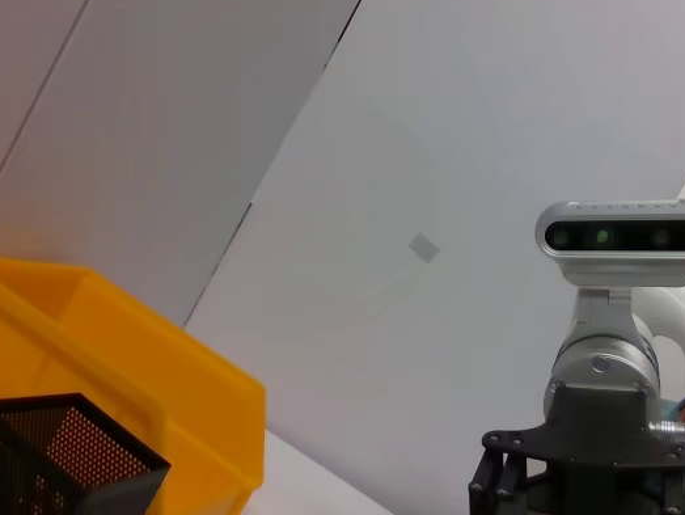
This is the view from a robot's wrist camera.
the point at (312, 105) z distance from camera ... 878mm
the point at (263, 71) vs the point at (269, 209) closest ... The point at (263, 71)
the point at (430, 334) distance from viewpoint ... 854mm
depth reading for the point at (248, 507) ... 679mm
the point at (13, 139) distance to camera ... 508mm
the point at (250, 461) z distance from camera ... 587mm
